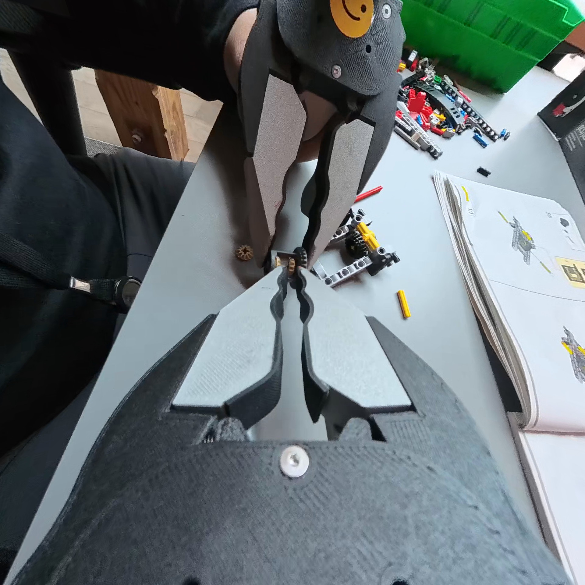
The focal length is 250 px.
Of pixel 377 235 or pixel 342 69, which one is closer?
pixel 342 69

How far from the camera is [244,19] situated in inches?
6.33

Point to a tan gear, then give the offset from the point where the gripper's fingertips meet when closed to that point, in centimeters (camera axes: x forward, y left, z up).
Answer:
(244, 252), offset (3.3, 3.6, 1.6)

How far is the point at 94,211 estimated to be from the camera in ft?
0.71

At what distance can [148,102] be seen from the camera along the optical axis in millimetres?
773

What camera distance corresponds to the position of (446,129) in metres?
0.32

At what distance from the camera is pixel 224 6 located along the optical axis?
0.16 metres

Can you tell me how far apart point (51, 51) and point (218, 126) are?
0.18 meters

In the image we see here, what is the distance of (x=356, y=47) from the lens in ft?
0.43

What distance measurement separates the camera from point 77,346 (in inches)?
7.62

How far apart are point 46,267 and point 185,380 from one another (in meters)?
0.14

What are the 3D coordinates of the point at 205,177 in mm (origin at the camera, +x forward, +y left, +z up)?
(206, 73, 96)

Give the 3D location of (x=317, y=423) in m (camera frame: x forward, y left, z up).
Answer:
(0.150, -0.015, -0.081)

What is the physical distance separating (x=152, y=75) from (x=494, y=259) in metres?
0.38

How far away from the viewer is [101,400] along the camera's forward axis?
0.427 feet

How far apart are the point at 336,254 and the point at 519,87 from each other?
23.21 inches

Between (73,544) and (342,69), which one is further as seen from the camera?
(342,69)

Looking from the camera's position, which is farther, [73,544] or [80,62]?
[80,62]
